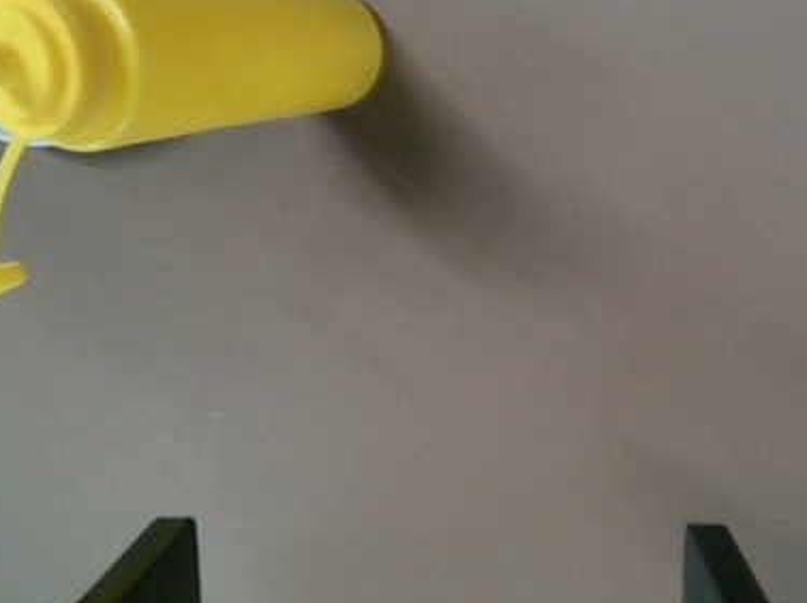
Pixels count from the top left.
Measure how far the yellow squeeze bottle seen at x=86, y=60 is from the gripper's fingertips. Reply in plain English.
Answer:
Straight-line range from the fingertips to the yellow squeeze bottle seen at x=86, y=60: 142 mm.
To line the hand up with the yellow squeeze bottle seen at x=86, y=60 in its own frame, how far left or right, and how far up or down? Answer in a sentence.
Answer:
The sideways and vertical offset from the gripper's axis to the yellow squeeze bottle seen at x=86, y=60 is 90 mm to the left and 99 mm up.
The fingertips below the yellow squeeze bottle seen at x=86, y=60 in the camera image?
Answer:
Yes.
